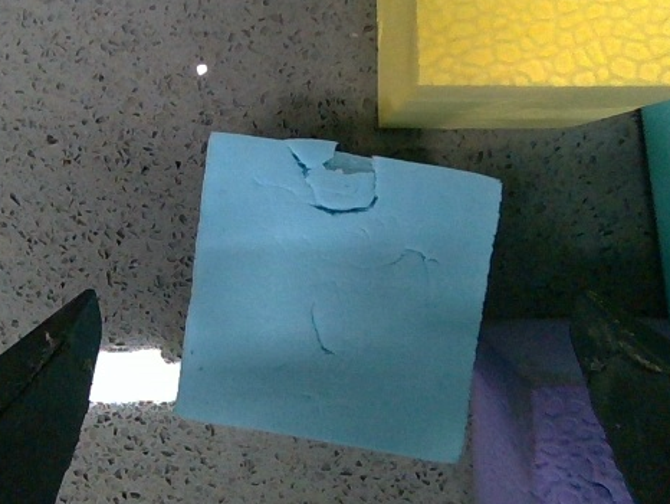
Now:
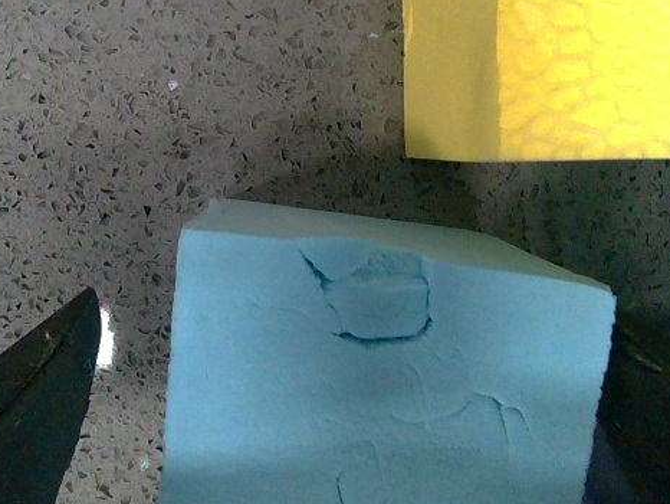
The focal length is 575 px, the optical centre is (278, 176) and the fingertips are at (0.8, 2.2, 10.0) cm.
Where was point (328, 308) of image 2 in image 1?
[306, 187]
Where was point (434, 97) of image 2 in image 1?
[390, 65]
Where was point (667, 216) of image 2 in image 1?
[585, 178]
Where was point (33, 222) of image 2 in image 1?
[89, 172]
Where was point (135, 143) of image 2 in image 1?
[171, 112]
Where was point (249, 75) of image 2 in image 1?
[260, 63]
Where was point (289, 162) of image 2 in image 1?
[289, 129]
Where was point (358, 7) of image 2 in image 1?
[344, 14]
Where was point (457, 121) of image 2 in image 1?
[400, 75]
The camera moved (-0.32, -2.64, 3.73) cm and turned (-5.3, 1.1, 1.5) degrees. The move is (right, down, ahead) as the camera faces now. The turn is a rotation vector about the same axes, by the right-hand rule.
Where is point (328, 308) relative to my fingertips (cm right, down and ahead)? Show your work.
Same point in image 1: (306, 187)
Lens distortion: small
With the camera's turn undone = (306, 187) rotated by (5.3, -1.1, -1.5) degrees = (295, 133)
Shift in y = 133 - 308 = -175 px
Pixels from centre = 133 - 176 = -43 px
Depth = (focal length * move down - pixels from centre * move ahead) / shift = (575 * (-2.64) - (-43) * 3.73) / (-175) = (-1518 - (-160.39)) / (-175) = -1357.61 / (-175) = 7.8 cm
Right of the camera = (x - centre x) * depth / focal length = (328 - 278) * 7.8 / 575 = 0.7 cm
Down from the camera = (y - centre y) * depth / focal length = (308 - 176) * 7.8 / 575 = 1.8 cm
From the fingertips = (right, down, depth) - fingertips = (0.7, 1.8, 7.8) - (0.8, 2.2, 10.0) = (-0.1, -0.4, -2.2) cm
Would the fingertips close on that exact spot? maybe
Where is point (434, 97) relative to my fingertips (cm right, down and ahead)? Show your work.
Same point in image 1: (390, 65)
Lens distortion: small
With the camera's turn undone = (390, 65) rotated by (5.3, -1.1, -1.5) degrees = (377, 6)
Shift in y = 6 - 97 = -91 px
Pixels from centre = 6 - 176 = -170 px
Depth = (focal length * move down - pixels from centre * move ahead) / shift = (575 * (-2.64) - (-170) * 3.73) / (-91) = (-1518 - (-634.1)) / (-91) = -883.9 / (-91) = 9.7 cm
Right of the camera = (x - centre x) * depth / focal length = (434 - 278) * 9.7 / 575 = 2.6 cm
Down from the camera = (y - centre y) * depth / focal length = (97 - 176) * 9.7 / 575 = -1.3 cm
From the fingertips = (right, down, depth) - fingertips = (2.6, -1.3, 9.7) - (0.8, 2.2, 10.0) = (1.8, -3.5, -0.3) cm
Would the fingertips close on that exact spot? no
